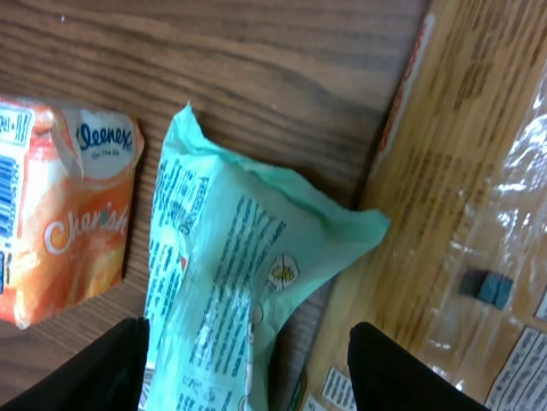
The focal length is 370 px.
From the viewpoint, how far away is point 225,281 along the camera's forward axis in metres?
0.12

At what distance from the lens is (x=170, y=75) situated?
150 millimetres

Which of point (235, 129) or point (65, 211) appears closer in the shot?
point (65, 211)

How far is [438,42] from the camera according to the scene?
0.10 meters

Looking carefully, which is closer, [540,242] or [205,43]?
[540,242]

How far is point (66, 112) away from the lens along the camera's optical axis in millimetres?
114

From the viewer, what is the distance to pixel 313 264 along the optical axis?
0.11 m

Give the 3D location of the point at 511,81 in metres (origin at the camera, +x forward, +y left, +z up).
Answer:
(0.091, -0.056, 0.029)

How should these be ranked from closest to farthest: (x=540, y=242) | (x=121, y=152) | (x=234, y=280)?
(x=540, y=242) < (x=234, y=280) < (x=121, y=152)

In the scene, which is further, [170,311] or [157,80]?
[157,80]

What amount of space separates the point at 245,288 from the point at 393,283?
44 millimetres

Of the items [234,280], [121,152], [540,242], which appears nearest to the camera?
[540,242]

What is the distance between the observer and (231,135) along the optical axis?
14.6 centimetres

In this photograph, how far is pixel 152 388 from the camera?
0.14m

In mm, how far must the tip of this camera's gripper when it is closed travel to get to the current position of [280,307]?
31

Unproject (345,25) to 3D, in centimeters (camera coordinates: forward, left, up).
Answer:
(13.1, -2.5, 6.3)

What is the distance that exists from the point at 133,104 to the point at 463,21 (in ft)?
0.41

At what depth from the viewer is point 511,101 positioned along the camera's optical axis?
0.09 metres

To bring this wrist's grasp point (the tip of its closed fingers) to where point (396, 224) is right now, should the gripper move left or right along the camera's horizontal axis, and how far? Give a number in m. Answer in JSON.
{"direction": "right", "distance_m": 0.042}

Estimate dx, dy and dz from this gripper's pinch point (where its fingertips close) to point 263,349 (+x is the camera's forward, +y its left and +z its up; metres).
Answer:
(0.031, -0.004, -0.015)

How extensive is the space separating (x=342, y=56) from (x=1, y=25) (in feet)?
0.55

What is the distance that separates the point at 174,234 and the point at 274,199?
1.49 inches

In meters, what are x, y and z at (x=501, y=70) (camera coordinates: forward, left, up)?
(0.092, -0.055, 0.032)

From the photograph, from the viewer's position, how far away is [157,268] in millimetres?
127

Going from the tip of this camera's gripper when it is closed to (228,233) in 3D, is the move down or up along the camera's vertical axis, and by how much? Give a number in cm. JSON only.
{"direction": "up", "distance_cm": 2.6}

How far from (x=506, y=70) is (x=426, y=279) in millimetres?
55
